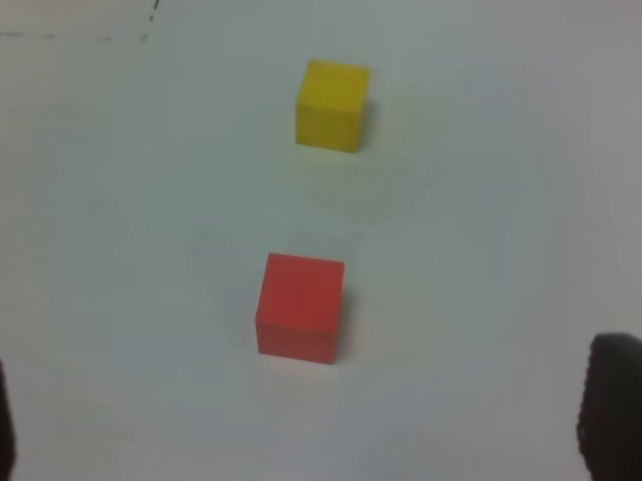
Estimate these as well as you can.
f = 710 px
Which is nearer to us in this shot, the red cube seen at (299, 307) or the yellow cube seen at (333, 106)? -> The red cube.
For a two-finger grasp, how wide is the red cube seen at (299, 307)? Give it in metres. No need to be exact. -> 0.04 m.
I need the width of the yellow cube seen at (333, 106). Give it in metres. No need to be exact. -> 0.04 m.
